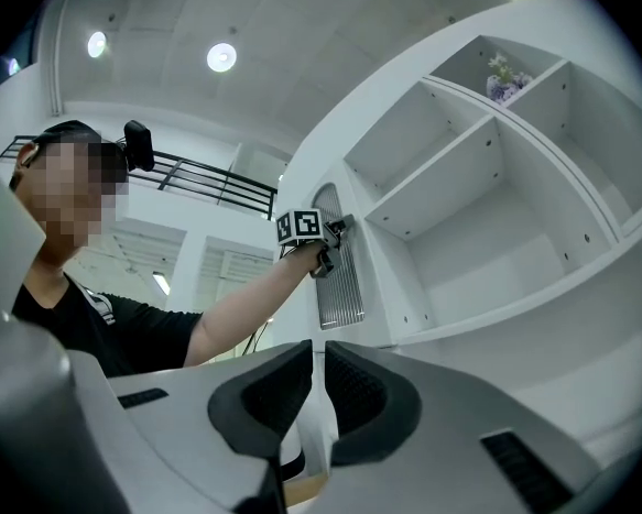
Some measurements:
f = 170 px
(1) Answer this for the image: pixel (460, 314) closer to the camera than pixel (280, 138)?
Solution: yep
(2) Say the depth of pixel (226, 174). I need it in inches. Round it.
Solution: Close to 95 in.
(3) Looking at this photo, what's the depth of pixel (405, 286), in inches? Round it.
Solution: 16 in, roughly.
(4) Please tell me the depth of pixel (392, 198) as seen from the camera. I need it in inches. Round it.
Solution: It's roughly 15 in from the lens.
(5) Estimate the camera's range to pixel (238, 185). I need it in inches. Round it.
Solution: Roughly 96 in from the viewpoint.
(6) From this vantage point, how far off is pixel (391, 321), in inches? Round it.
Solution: I'd estimate 12 in.
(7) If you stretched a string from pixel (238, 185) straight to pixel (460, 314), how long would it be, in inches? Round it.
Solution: Approximately 120 in.
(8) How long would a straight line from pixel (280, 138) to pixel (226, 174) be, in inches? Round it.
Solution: Somewhere around 83 in.
